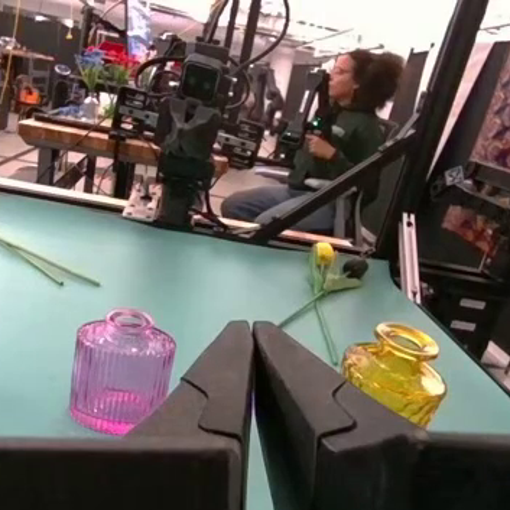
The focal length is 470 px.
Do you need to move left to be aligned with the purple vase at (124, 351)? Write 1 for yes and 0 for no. 1
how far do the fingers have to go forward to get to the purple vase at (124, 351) approx. 17.9 cm
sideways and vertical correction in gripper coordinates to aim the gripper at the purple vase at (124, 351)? 7.0 cm to the left, 10.8 cm down
